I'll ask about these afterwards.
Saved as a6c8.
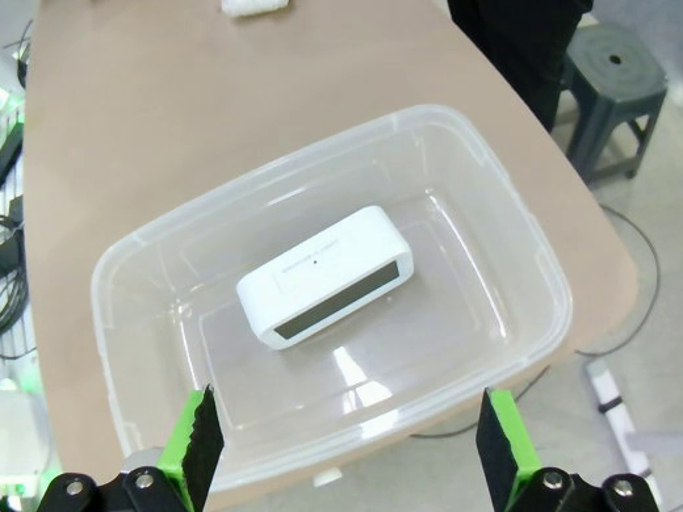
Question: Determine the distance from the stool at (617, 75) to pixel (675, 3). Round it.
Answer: about 50 inches

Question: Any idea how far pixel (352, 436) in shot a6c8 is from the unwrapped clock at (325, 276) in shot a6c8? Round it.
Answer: about 5 inches

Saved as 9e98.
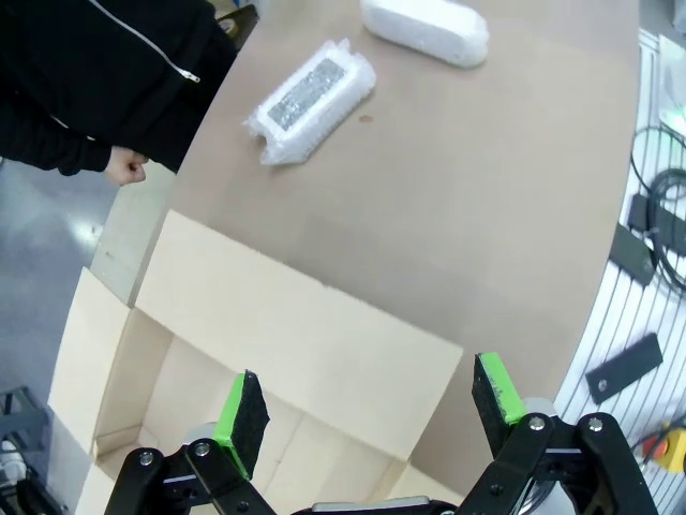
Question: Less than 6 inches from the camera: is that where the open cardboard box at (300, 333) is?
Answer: no

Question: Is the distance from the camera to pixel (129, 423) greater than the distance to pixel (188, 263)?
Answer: yes

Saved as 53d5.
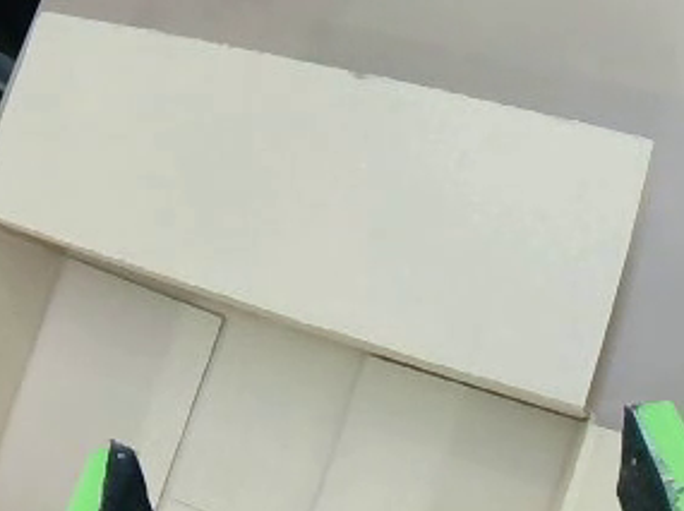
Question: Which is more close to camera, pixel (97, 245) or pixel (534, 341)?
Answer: pixel (534, 341)

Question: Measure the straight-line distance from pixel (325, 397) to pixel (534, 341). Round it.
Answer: about 6 inches

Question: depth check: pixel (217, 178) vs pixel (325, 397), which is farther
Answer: pixel (325, 397)

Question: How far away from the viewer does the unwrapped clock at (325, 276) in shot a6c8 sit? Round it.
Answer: about 14 inches

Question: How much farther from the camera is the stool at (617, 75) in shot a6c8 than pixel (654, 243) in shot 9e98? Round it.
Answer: 20 inches

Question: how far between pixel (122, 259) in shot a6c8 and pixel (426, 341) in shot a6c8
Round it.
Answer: about 10 inches

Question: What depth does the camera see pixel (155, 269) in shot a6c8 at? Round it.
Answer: about 16 inches

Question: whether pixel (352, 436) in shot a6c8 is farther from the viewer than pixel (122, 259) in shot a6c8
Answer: no

